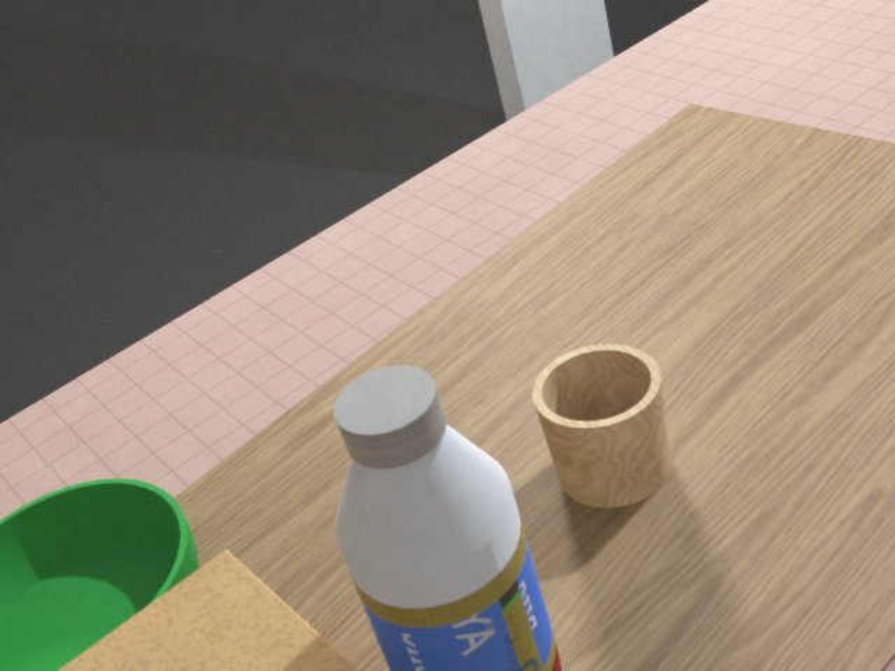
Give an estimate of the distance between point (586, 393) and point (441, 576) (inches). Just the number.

7

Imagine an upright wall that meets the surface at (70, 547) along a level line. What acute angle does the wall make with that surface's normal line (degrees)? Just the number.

66

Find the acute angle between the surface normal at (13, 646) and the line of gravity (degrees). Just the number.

0

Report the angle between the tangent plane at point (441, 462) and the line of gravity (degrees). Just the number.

27

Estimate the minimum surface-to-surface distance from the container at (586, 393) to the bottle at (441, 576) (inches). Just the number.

3

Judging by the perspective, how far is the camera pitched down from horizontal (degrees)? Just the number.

35

